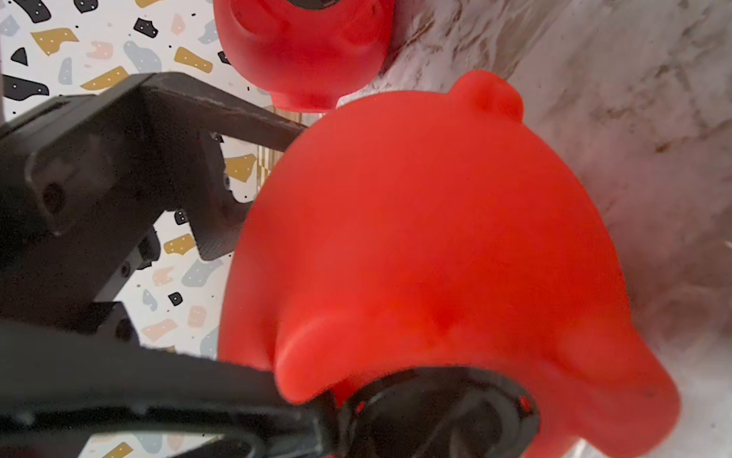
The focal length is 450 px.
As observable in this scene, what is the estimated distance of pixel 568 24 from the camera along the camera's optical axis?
138 mm

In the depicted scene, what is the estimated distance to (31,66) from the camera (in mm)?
618

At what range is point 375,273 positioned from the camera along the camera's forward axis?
0.075 metres

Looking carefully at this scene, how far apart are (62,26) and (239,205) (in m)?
0.600

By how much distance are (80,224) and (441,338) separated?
114mm

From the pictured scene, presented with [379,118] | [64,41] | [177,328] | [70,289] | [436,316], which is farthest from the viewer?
[177,328]

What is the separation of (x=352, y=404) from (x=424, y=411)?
0.015 metres

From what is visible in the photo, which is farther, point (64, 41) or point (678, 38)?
point (64, 41)

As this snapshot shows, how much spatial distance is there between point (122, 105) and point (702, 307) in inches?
6.73

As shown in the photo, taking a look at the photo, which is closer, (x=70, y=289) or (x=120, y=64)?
(x=70, y=289)

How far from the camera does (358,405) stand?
8.8cm

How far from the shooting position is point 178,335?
72.4 centimetres

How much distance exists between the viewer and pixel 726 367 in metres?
0.098

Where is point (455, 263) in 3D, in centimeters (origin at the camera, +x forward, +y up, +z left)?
(8.0, -0.6, -1.6)

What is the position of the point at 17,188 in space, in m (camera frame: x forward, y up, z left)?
(0.116, 0.009, 0.081)

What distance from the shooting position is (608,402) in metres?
0.081

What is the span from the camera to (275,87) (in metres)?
0.249

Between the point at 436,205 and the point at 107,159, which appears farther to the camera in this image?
the point at 107,159

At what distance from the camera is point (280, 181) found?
0.356 ft

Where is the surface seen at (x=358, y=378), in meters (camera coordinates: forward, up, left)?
(0.084, -0.025, 0.001)

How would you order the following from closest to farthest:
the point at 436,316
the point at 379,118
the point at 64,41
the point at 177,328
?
the point at 436,316
the point at 379,118
the point at 64,41
the point at 177,328

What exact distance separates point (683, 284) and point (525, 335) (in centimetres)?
5.8

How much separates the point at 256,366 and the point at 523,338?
5.1 cm
